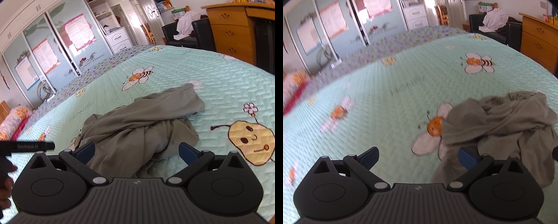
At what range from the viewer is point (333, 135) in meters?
0.331

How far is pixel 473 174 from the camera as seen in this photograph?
69mm

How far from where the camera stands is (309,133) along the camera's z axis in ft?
1.224

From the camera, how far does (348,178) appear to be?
0.060m

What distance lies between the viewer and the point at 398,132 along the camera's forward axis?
0.285m

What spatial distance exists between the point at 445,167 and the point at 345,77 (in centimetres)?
70.6

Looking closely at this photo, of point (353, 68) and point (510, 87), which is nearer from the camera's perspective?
point (510, 87)

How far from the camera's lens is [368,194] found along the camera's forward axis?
2.02 inches

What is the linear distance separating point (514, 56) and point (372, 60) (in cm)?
76.4

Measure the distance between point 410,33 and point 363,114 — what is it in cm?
92.2

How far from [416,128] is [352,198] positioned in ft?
0.780

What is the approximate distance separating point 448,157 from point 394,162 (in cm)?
10.3

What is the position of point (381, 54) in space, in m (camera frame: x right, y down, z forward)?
(-0.231, -0.397, 0.720)

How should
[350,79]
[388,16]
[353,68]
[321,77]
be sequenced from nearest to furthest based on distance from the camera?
[350,79]
[353,68]
[321,77]
[388,16]

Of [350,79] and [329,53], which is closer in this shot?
[350,79]

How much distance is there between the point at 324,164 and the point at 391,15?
2330mm

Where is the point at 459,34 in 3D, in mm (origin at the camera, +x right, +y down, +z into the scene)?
(275, -553, 698)

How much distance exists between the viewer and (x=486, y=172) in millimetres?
74

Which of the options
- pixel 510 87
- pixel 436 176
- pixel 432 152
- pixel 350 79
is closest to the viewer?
pixel 436 176

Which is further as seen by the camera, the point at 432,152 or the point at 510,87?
the point at 510,87

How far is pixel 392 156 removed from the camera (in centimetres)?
24.7

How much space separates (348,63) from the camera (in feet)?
2.691

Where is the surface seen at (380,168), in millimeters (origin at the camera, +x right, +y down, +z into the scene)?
(-74, 102, 234)
